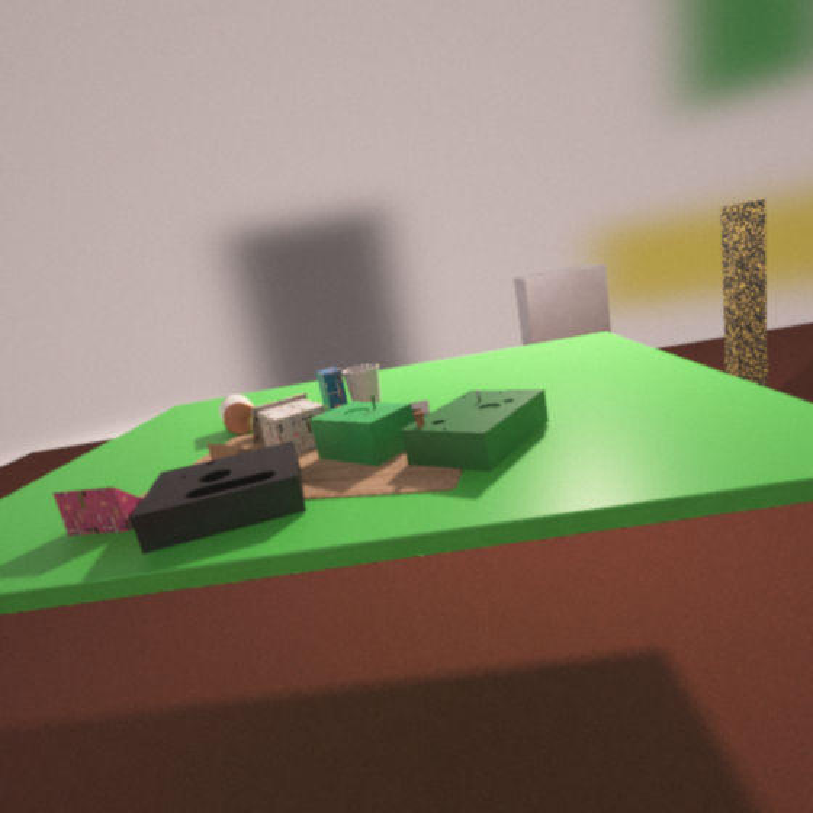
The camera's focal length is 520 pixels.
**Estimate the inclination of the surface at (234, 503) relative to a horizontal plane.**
90 degrees

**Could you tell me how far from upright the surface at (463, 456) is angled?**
0 degrees

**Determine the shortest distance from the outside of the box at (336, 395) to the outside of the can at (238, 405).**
6.1 in

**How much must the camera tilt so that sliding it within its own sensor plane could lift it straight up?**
14 degrees

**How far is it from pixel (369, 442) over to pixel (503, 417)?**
7.8 in

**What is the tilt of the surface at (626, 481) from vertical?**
90 degrees

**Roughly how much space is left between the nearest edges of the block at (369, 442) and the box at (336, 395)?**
4.8 in

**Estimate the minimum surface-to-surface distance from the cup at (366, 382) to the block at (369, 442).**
4.6 in

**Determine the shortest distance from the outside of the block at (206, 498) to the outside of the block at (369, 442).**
1.8 in

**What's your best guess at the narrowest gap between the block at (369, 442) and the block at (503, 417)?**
1.5 in

